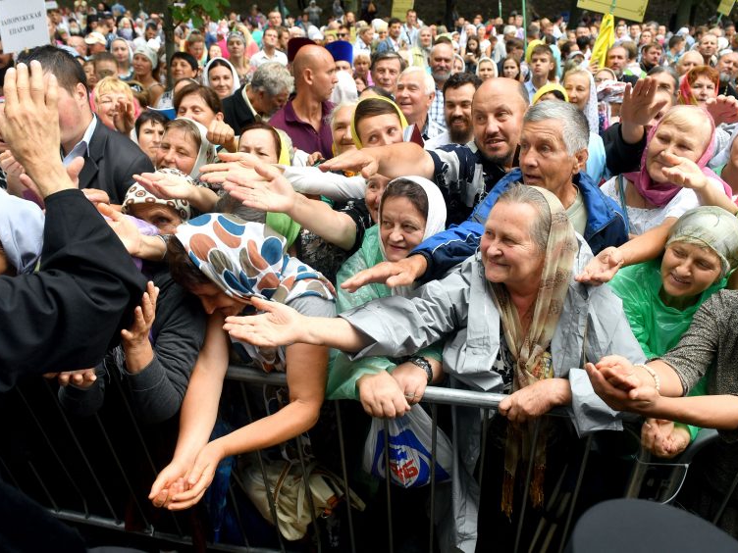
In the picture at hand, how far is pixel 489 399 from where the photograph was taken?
6.84 feet

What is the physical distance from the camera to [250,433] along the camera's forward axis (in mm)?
2226

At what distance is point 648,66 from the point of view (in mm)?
10410

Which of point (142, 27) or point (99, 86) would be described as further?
point (142, 27)

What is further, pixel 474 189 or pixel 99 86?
pixel 99 86

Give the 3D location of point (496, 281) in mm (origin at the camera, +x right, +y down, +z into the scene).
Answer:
(494, 21, 2278)

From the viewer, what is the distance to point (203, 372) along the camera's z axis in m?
2.34

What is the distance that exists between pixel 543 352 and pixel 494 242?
0.46 m

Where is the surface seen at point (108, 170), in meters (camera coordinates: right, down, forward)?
(-1.46, -0.60, 3.31)

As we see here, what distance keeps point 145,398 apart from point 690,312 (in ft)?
7.07

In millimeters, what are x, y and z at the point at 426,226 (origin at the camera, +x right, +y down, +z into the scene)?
(256, -225, 2612)

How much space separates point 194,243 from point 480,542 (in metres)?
1.80

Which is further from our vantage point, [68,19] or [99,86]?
[68,19]

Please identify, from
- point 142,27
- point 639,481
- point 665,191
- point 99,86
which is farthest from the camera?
point 142,27

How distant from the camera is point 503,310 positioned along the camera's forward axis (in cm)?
231

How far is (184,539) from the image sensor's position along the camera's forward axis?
276cm

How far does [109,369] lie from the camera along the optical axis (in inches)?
95.9

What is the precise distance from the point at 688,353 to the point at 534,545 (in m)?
1.05

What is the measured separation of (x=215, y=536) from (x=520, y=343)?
1657 mm

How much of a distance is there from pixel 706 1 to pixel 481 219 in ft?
100

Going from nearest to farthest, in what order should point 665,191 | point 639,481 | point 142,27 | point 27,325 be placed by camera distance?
1. point 27,325
2. point 639,481
3. point 665,191
4. point 142,27

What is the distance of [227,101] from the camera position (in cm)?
572

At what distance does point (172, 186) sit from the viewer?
264 cm
